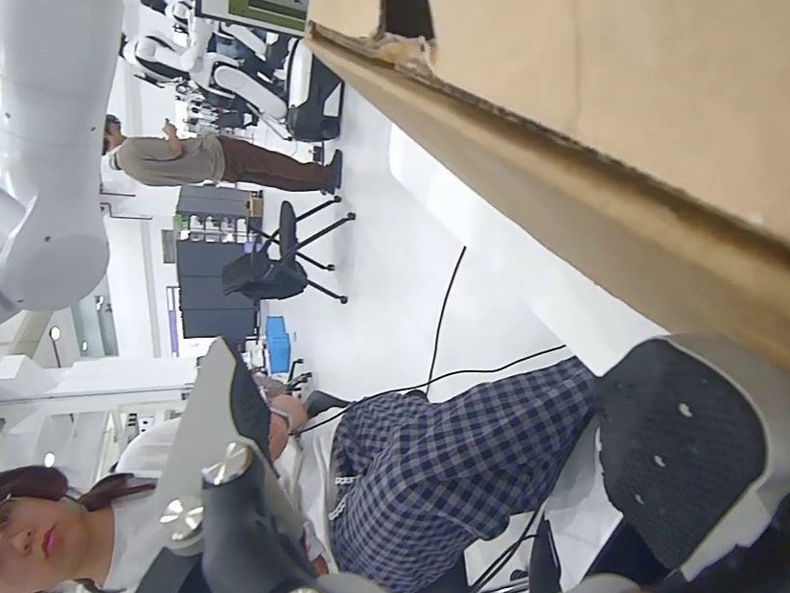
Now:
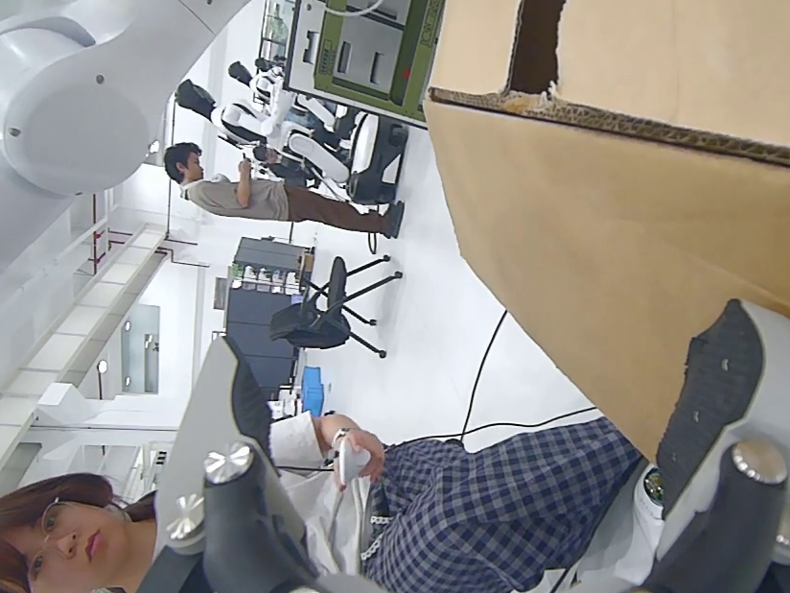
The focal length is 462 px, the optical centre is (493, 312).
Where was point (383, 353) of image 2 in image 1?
[344, 298]
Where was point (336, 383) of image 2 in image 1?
[301, 331]
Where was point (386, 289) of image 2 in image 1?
[340, 232]
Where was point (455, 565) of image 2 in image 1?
[419, 522]
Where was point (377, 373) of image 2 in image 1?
[339, 320]
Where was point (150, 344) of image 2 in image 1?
[102, 306]
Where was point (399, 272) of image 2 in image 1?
[352, 213]
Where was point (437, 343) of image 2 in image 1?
[398, 285]
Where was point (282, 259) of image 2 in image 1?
[228, 205]
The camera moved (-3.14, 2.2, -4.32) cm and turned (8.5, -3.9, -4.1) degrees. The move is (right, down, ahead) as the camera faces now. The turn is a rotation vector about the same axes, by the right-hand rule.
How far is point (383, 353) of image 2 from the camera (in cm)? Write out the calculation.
In image 1: (344, 298)
Lens distortion: small
Without the rotation = (344, 298) rotated by (-8.5, 3.9, 4.1) degrees = (376, 357)
Shift in x = 376 - 383 = -7 px, too small to triangulate
Depth by eye ≈ 322.1 cm
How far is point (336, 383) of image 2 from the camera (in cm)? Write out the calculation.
In image 1: (301, 331)
Lens distortion: small
Without the rotation = (301, 331) rotated by (-8.5, 3.9, 4.1) degrees = (331, 387)
Shift in x = 331 - 336 = -5 px, too small to triangulate
Depth by eye ≈ 432.6 cm
